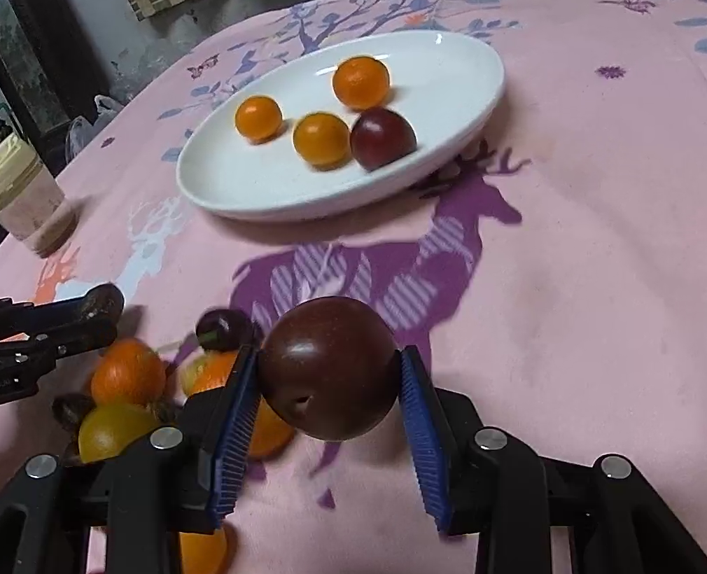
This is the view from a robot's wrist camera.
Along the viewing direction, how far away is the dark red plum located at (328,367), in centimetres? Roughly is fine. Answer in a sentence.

It's roughly 11 cm from the lens.

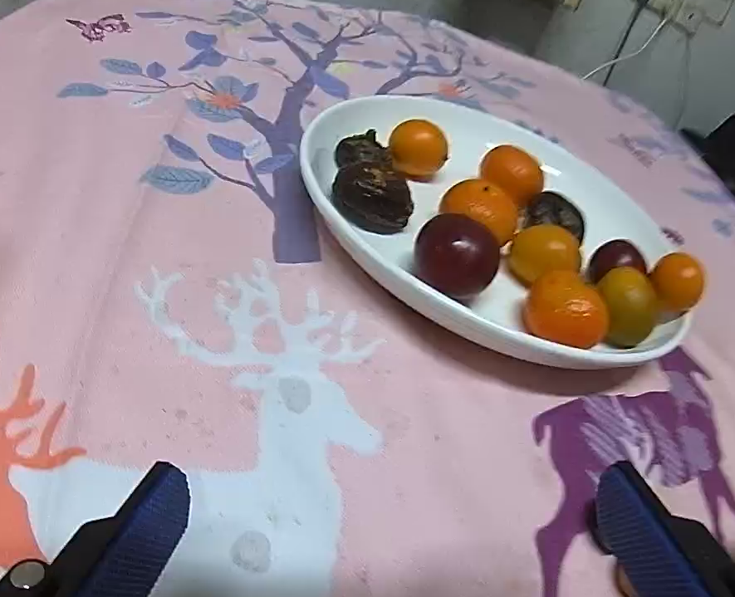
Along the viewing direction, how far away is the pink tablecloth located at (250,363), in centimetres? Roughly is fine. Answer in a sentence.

It's roughly 20 cm from the lens.

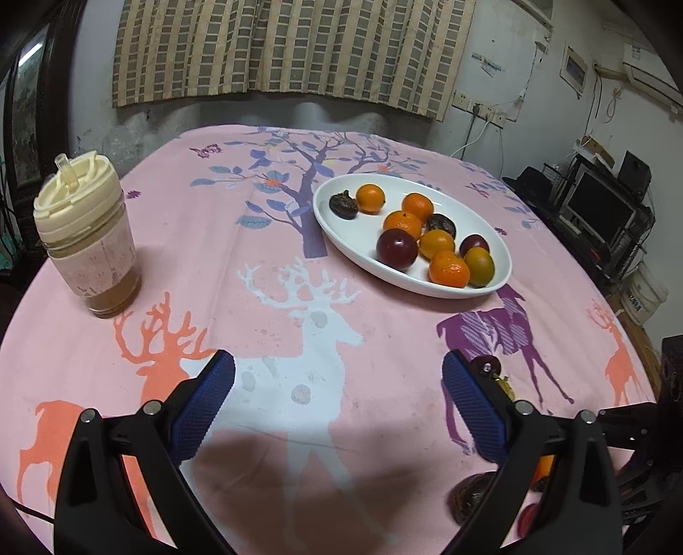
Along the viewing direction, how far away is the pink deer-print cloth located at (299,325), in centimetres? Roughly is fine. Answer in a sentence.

It's roughly 20 cm from the lens.

